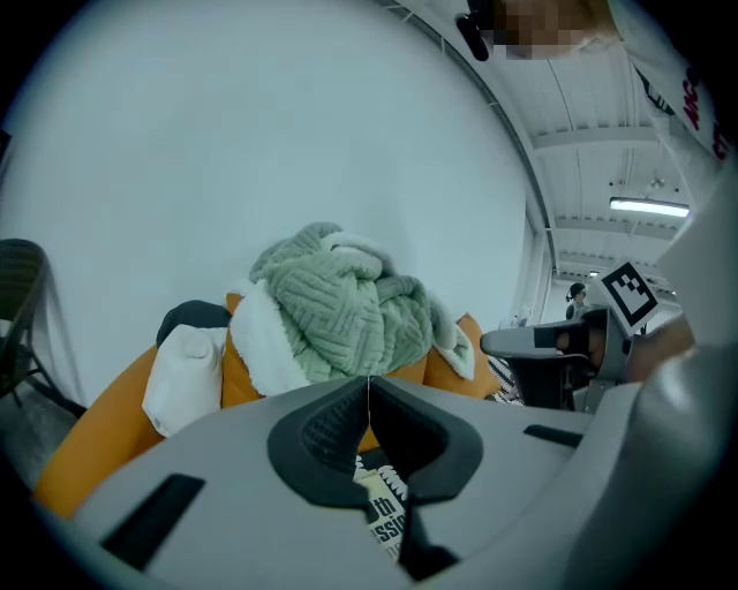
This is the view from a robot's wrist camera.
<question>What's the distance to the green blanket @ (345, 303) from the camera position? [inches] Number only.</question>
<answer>10.9</answer>
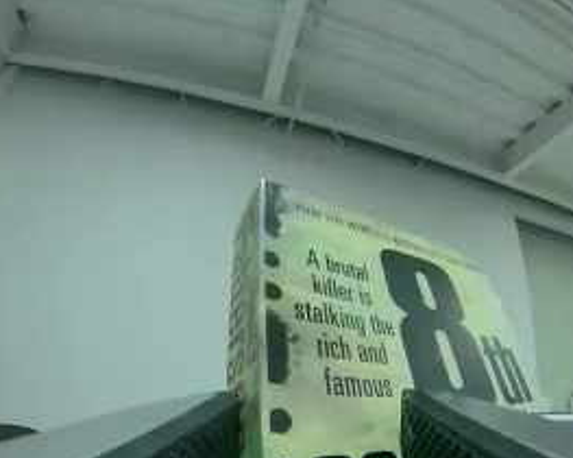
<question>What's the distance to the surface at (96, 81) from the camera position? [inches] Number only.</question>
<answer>84.7</answer>
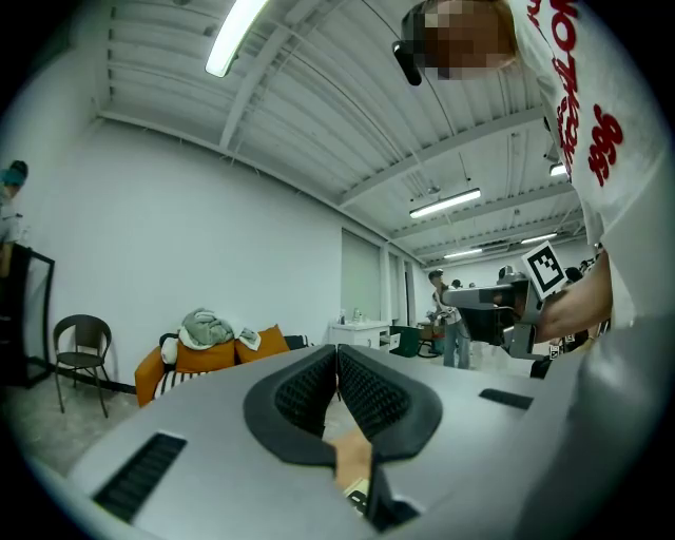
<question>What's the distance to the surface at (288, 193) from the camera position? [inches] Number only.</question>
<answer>89.0</answer>
